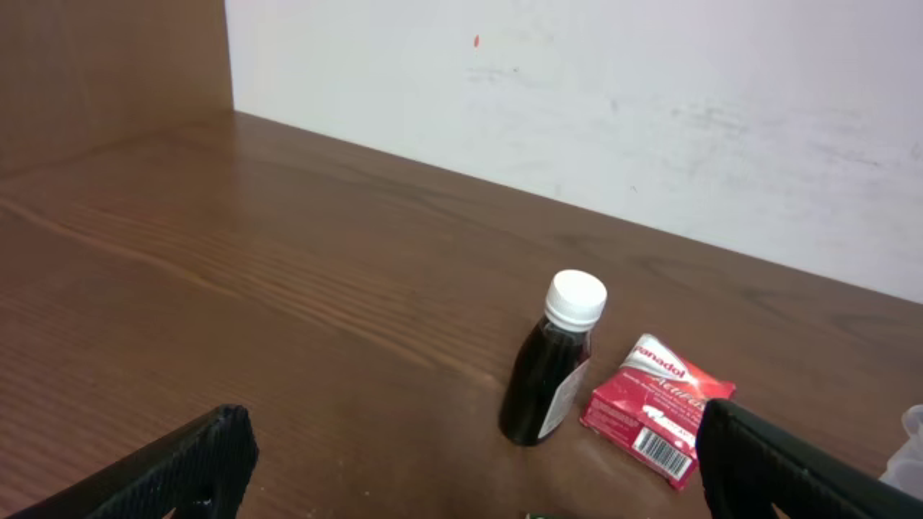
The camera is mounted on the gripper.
**which side of the image does the white cap located at (574,302) need to move toward to line up with the gripper?
[1] right
[2] left**
2

**Horizontally, does moving the gripper right lead away from the red box located at (645,408)?
[1] No
[2] Yes**
1

**in the photo, does the red box located at (645,408) have to go down or up to get to the white cap located at (574,302)?
[1] down
[2] up**
2

